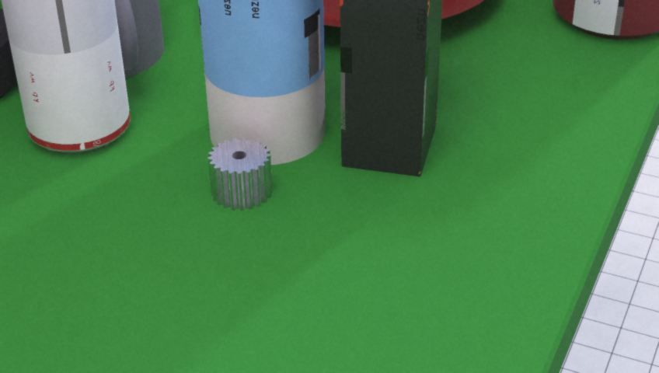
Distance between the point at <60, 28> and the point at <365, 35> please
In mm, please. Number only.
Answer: 143
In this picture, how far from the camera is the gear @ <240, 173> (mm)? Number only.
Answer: 544
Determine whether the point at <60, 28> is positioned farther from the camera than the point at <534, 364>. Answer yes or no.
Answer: yes
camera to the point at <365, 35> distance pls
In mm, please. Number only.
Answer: 537
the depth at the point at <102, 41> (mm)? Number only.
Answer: 566
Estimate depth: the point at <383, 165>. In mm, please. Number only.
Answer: 577
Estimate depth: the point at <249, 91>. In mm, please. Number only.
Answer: 562
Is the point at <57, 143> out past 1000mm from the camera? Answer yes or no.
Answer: no
